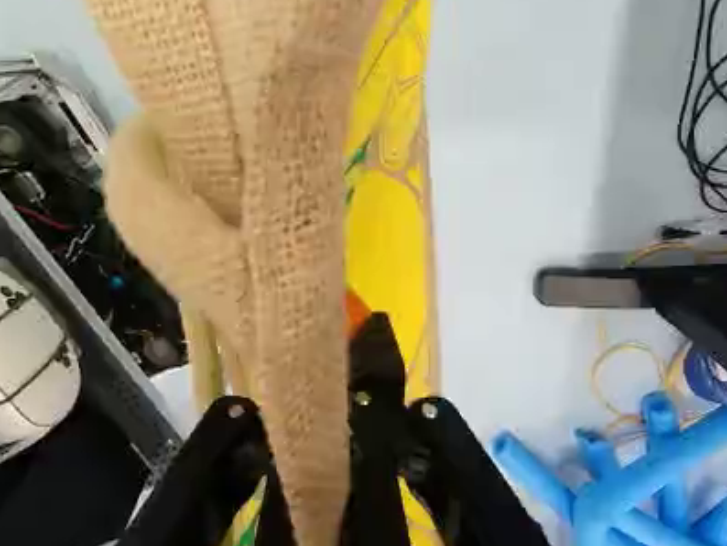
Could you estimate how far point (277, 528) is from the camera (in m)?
0.10

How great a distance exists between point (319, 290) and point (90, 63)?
2.508 ft

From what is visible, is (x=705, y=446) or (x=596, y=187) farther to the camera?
(x=705, y=446)

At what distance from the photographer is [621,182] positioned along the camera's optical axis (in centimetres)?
78.3

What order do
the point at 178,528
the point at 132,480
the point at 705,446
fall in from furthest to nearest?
1. the point at 705,446
2. the point at 132,480
3. the point at 178,528

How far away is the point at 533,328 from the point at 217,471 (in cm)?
88.9

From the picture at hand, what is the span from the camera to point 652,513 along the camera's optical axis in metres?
1.11

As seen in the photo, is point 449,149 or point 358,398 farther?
point 449,149

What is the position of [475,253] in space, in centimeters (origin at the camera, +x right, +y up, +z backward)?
(20.3, 3.7, -83.3)

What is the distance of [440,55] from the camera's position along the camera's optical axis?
666mm

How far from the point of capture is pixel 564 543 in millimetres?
1212

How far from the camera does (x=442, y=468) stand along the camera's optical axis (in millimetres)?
119

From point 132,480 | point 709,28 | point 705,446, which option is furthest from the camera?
point 705,446

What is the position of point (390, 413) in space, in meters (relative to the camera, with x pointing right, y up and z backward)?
(0.007, -0.040, -0.134)

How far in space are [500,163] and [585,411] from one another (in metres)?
0.60

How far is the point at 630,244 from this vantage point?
84.2 centimetres

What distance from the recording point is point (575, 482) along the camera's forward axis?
43.67 inches

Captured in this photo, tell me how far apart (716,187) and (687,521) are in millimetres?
788

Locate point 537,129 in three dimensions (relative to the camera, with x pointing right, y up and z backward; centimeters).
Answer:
(28.6, 24.0, -73.0)

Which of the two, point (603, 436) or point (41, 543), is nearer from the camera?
point (41, 543)

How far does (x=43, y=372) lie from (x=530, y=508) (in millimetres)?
1155

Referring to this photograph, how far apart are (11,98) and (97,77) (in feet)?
0.48

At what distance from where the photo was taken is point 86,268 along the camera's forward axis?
0.62 metres
